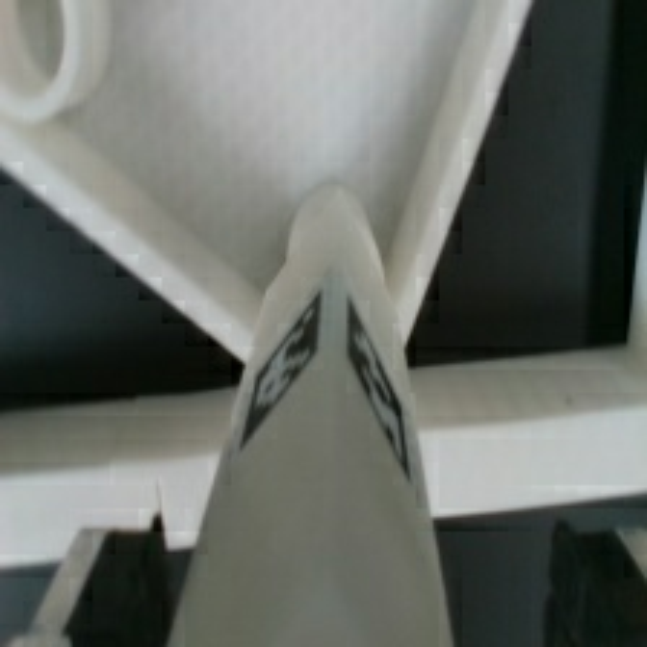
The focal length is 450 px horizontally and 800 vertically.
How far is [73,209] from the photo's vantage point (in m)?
0.142

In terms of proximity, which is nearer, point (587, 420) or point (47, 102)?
point (47, 102)

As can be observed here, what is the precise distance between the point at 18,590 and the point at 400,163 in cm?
19.2

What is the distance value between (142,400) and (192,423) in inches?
0.99

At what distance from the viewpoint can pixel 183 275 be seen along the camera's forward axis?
0.494 feet

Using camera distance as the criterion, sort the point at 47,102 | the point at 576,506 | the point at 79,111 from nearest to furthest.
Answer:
the point at 47,102, the point at 79,111, the point at 576,506

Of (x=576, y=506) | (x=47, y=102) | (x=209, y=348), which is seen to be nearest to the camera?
(x=47, y=102)

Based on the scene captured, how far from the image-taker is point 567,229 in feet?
0.592

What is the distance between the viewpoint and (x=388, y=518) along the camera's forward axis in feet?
0.229

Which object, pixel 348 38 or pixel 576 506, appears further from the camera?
pixel 576 506

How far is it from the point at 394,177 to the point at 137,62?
0.308 ft

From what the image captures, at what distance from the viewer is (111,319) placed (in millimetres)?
177

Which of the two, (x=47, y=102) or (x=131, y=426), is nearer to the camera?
(x=47, y=102)

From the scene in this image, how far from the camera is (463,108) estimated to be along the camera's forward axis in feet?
0.518

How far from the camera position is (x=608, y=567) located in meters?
0.076

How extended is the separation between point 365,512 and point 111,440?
133 millimetres

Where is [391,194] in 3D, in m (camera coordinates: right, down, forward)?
(0.024, -0.026, 0.172)

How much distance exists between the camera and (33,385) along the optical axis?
7.10 inches

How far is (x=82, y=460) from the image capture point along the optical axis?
0.526 feet

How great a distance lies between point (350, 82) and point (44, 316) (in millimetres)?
126

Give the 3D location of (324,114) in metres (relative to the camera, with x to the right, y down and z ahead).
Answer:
(-0.001, -0.042, 0.165)

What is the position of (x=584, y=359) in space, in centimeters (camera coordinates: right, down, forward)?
(10.5, 0.9, 18.7)

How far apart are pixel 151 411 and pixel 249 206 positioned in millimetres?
59
